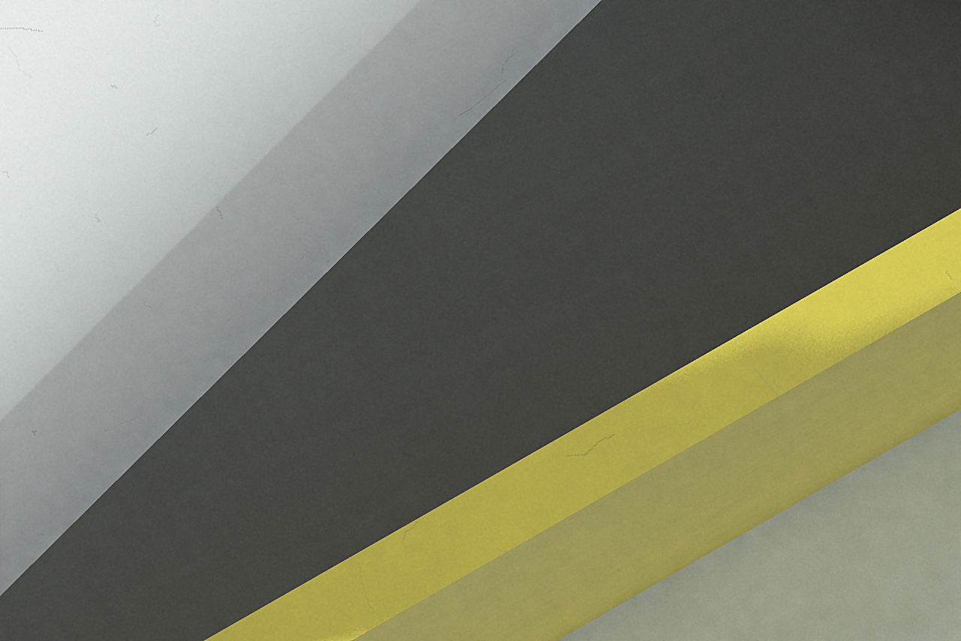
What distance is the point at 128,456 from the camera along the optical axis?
1.805ft

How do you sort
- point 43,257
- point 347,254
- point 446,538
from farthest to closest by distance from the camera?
point 347,254 > point 446,538 > point 43,257

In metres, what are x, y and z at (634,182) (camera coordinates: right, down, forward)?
(0.048, -0.043, 1.010)

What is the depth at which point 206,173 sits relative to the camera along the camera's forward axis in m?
0.515

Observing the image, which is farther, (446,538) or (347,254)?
(347,254)

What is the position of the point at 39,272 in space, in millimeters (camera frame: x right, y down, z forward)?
(-71, -8, 516)

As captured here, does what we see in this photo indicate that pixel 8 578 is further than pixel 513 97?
No

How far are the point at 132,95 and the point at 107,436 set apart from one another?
0.062 metres

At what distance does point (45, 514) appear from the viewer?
1.786 feet

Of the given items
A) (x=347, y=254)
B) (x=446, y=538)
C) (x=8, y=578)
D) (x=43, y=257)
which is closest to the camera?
(x=43, y=257)

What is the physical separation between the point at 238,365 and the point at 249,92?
19.64 inches

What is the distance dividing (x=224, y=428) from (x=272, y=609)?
0.456 ft

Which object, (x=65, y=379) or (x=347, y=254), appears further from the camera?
(x=347, y=254)

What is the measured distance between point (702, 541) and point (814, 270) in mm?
460

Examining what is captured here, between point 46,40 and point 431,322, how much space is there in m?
0.498

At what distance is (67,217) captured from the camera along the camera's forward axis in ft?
1.687

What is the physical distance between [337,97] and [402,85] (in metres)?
0.012

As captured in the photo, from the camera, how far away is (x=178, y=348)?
532 millimetres

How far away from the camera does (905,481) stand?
63.50 inches

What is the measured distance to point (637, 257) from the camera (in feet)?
3.302

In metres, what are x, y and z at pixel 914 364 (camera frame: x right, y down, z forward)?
(0.145, 0.015, 1.070)

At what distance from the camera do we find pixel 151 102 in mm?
510

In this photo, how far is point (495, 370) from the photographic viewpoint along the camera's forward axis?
3.292 ft
